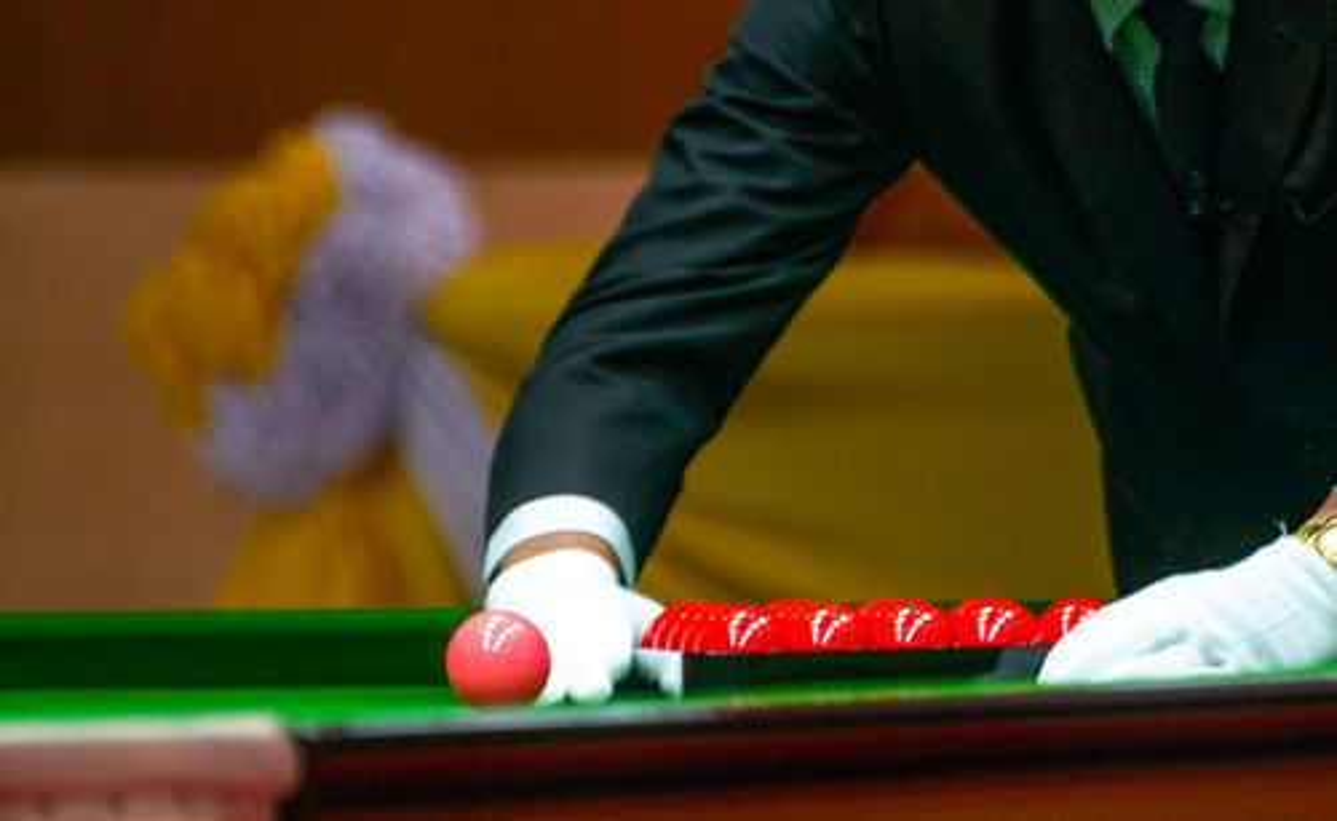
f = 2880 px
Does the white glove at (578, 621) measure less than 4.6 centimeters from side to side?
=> No.
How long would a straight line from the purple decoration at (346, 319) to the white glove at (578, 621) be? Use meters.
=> 1.413 meters.
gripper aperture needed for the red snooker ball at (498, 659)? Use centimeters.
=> 5.0 centimeters.
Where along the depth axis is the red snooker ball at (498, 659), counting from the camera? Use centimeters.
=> 139.9 centimeters.
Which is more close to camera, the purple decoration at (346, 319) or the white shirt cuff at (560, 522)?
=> The white shirt cuff.
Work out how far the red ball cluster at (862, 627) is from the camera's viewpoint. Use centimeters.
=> 149.4 centimeters.
